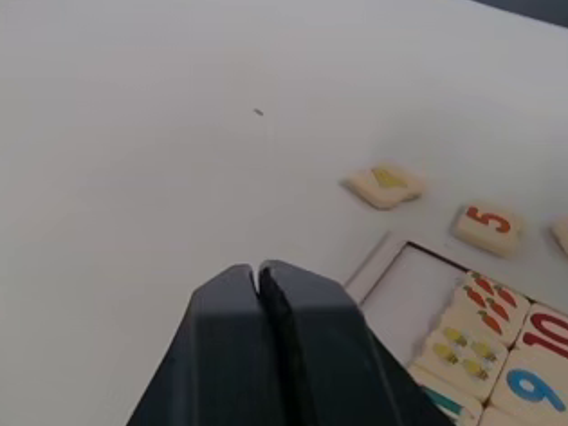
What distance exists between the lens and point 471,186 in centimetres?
39.0

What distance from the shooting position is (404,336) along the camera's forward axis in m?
0.278

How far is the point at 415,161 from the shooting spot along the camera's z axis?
0.400 metres

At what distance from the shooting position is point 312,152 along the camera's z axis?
1.253 feet

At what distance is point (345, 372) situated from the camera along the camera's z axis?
7.2cm

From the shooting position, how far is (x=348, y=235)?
326 millimetres

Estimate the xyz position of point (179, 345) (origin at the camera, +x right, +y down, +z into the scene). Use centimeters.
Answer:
(-1.1, 1.4, 7.3)

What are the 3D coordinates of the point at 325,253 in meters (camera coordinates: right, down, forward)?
(0.017, 0.018, 0.311)

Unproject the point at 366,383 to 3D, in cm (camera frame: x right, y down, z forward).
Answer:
(0.8, 1.7, 7.1)

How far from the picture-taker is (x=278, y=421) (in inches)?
2.54

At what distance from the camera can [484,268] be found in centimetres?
33.1

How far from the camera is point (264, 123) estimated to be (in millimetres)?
396
